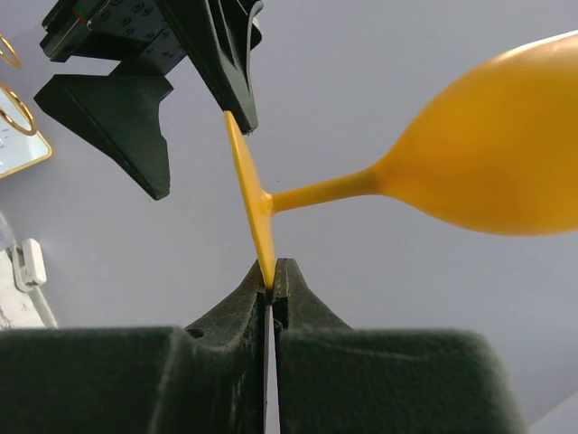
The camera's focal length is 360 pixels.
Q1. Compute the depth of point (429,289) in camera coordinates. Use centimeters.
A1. 66.7 cm

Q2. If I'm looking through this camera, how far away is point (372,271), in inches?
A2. 26.5 in

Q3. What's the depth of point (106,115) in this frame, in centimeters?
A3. 18.0 cm

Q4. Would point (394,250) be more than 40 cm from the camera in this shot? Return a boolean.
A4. True

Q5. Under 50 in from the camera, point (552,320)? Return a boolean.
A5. True

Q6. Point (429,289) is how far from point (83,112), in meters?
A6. 0.640 m

